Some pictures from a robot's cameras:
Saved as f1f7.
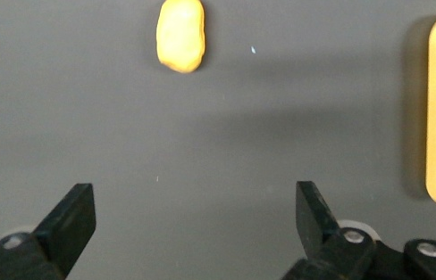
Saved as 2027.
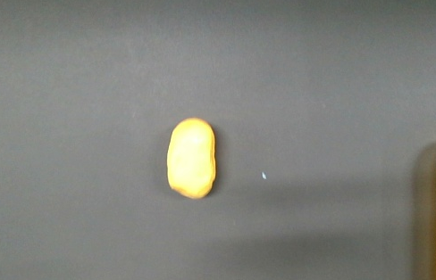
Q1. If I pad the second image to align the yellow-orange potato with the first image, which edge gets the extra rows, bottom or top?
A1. bottom

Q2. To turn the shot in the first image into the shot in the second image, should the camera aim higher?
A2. yes

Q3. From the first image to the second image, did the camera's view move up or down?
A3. up

